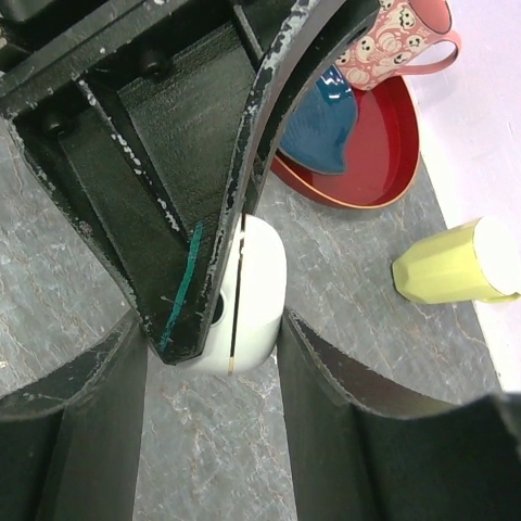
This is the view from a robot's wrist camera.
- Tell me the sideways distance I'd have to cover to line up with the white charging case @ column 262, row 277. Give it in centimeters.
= 1.5 right
